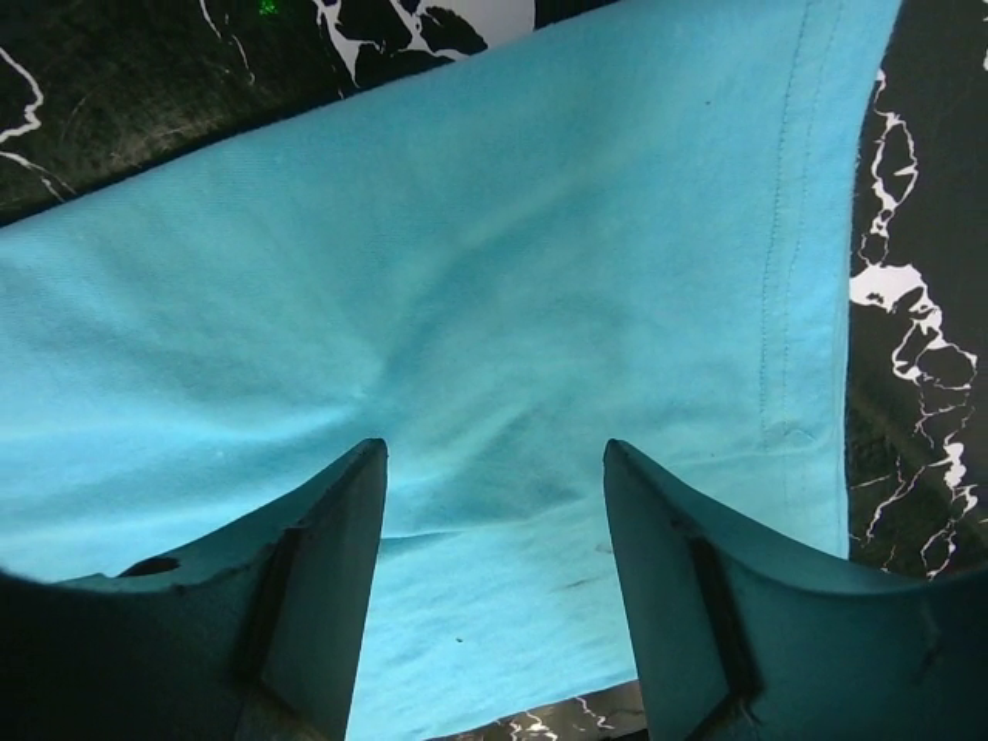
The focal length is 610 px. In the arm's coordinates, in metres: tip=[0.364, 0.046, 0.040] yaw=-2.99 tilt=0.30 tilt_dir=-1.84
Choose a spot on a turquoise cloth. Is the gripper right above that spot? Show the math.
Turquoise cloth: pixel (550, 246)
Where the gripper would land: (481, 388)
Gap right in the picture: about 0.019 m
Gap up in the picture: about 0.042 m
Picture right, in the arm's axes = (cos(yaw), sin(yaw)) = (cos(-2.99), sin(-2.99)) = (-0.989, -0.151)
Picture up, in the arm's axes = (-sin(yaw), cos(yaw)) = (0.151, -0.989)
Move = gap right * picture right + gap up * picture up = 0.019 * (-0.989, -0.151) + 0.042 * (0.151, -0.989) = (-0.012, -0.044) m
New position = tip + move = (0.364, 0.046) + (-0.012, -0.044) = (0.352, 0.002) m
Distance to move = sqrt((-0.012)^2 + (-0.044)^2) = 0.046 m
Lined up (within 0.02 m)? 0.046 >= 0.02, so no
